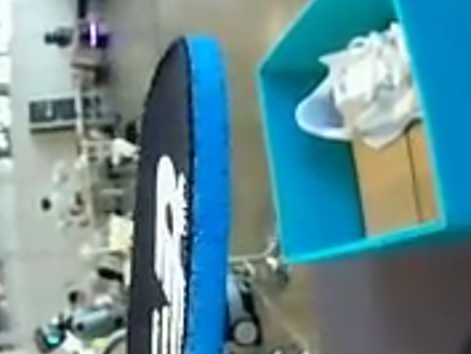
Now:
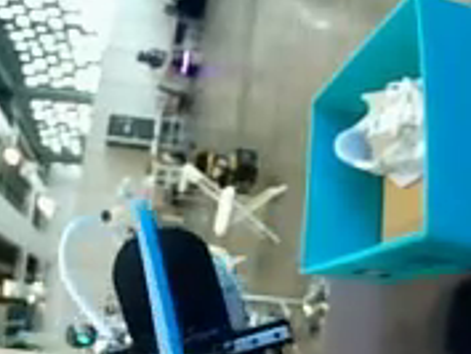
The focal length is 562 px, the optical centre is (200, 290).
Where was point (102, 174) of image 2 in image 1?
[33, 162]
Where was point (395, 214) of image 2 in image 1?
[372, 178]
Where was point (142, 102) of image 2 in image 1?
[58, 83]
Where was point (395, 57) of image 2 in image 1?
[354, 11]
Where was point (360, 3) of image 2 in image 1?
out of view
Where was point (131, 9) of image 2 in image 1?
out of view
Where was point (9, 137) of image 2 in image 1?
out of view
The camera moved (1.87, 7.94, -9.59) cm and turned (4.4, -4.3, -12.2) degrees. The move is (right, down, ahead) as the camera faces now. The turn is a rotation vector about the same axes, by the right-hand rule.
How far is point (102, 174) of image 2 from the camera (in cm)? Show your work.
Same point in image 1: (33, 162)
Lens distortion: too large to triangulate
Depth ≈ 704.8 cm
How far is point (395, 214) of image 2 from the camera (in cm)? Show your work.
Same point in image 1: (372, 178)
Lens distortion: too large to triangulate
Depth ≈ 85.4 cm
